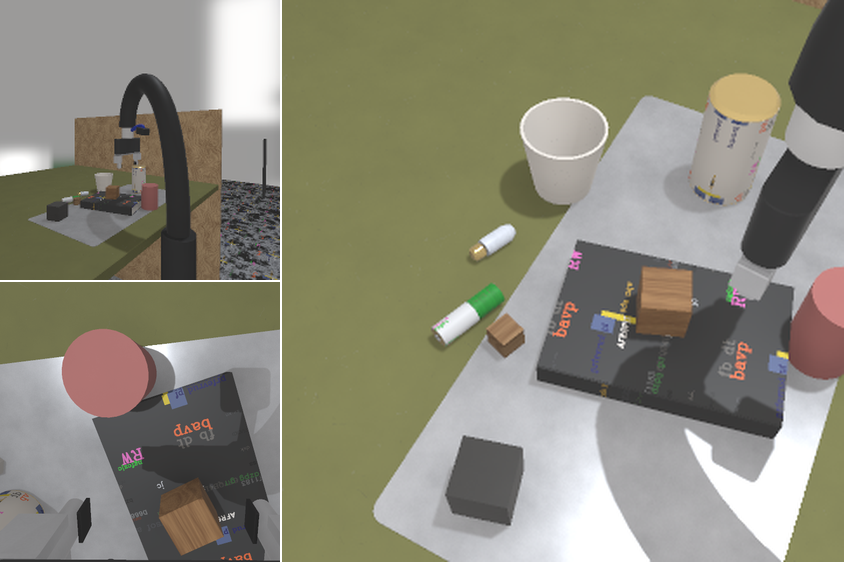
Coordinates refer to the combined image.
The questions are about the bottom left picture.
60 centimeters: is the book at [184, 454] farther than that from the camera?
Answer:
no
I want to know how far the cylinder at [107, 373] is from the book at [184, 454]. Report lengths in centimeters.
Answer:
About 11.4 centimeters.
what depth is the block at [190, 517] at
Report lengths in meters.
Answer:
The block at [190, 517] sits about 0.215 meters away.
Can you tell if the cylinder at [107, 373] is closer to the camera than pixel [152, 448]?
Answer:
yes
